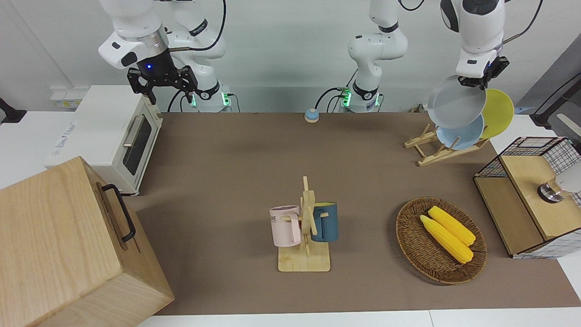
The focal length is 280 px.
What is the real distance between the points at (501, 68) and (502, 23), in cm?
21.7
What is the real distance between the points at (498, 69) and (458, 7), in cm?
27.9
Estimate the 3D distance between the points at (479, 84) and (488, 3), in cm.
32.4
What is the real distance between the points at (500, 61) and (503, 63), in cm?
0.9
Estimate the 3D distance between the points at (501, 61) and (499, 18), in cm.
22.2
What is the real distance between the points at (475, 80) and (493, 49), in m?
0.177
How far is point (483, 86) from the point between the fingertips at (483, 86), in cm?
2.0
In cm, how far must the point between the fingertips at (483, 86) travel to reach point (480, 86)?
2.3
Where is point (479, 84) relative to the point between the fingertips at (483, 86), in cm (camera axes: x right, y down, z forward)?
-2.9, 0.1, -2.3
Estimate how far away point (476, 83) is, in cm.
85.2
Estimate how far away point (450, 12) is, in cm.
68.5
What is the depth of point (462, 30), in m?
0.665
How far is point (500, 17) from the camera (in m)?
0.613
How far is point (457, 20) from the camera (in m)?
0.678
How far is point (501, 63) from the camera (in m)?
0.795
